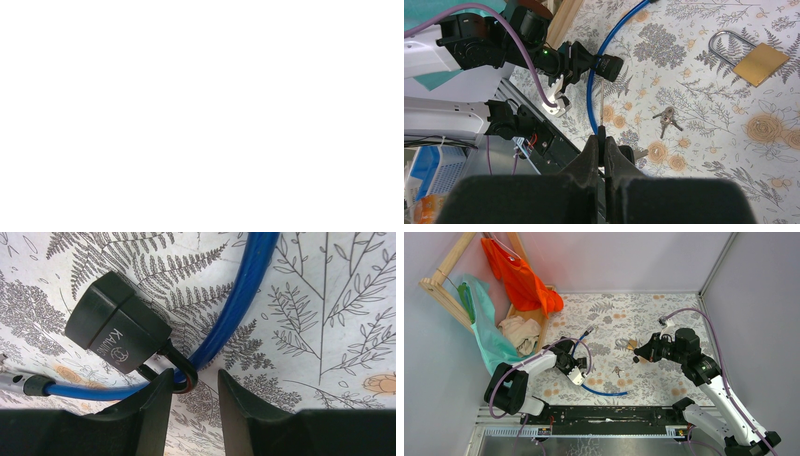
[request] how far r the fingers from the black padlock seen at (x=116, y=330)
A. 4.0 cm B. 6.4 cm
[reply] B.
